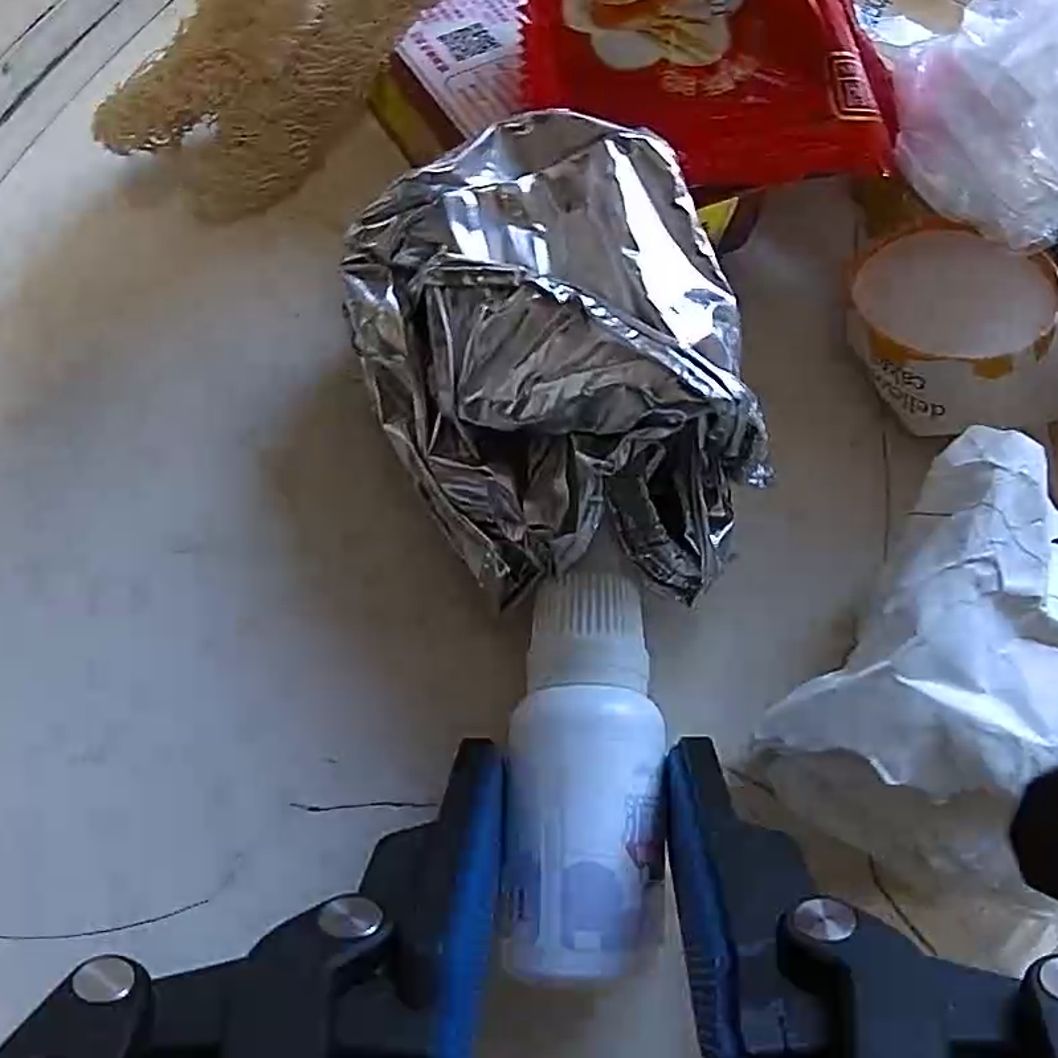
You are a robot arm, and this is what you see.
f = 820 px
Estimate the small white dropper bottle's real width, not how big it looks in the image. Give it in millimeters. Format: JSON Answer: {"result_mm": 21}
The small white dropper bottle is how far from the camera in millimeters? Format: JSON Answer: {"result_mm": 113}
